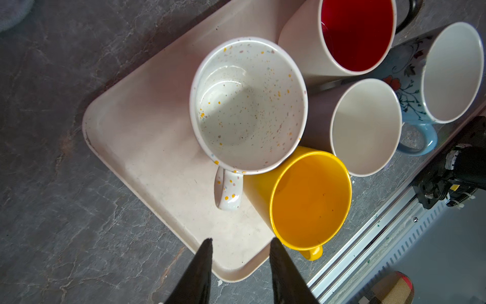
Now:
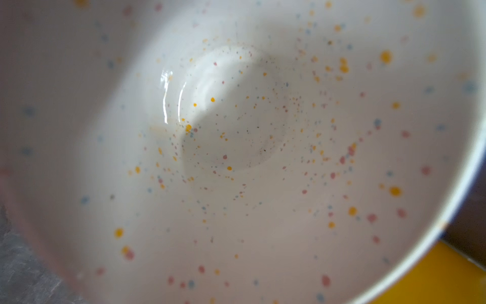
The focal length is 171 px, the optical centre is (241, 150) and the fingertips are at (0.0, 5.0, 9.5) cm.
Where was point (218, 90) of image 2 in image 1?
[223, 98]
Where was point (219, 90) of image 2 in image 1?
[223, 99]
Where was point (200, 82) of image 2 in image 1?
[214, 92]
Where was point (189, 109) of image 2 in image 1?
[205, 104]
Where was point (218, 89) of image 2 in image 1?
[222, 98]
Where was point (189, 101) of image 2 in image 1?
[206, 100]
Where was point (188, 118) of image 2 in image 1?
[203, 109]
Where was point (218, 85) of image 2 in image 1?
[223, 96]
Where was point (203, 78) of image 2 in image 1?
[216, 90]
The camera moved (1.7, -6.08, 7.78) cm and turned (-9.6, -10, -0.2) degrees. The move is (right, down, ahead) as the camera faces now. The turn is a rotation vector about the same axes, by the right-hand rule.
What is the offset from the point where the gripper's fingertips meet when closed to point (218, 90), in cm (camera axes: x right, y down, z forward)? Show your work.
Match in image 1: (223, 98)
Lens distortion: small, but non-square pixels can throw off triangulation
Depth ≈ 10.0 cm
Right of the camera ≈ -1.3 cm
Down from the camera ≈ -3.3 cm
From the fingertips = (right, down, depth) - fingertips = (-1.3, -3.3, 10.0) - (0.0, 5.0, 9.5) = (-1.3, -8.3, 0.5) cm
Between the fingers? no
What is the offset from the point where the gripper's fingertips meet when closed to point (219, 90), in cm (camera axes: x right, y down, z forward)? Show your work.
Match in image 1: (223, 99)
Lens distortion: small, but non-square pixels can throw off triangulation
Depth ≈ 10.1 cm
Right of the camera ≈ -1.3 cm
Down from the camera ≈ -3.3 cm
From the fingertips = (right, down, depth) - fingertips = (-1.3, -3.3, 10.1) - (0.0, 5.0, 9.5) = (-1.3, -8.3, 0.6) cm
Between the fingers? no
